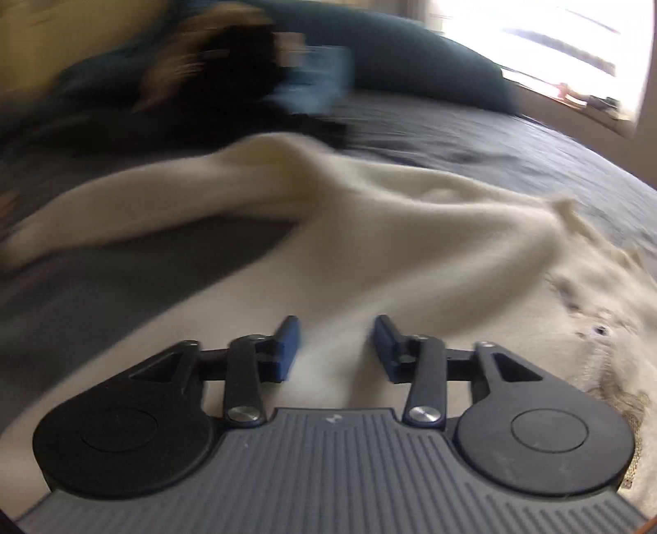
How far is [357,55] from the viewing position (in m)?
0.687

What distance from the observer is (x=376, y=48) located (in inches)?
27.03

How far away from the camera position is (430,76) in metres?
0.768

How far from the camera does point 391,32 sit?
674 mm

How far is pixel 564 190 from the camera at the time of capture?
1.120 feet

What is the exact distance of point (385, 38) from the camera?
678mm

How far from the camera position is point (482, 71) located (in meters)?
0.799
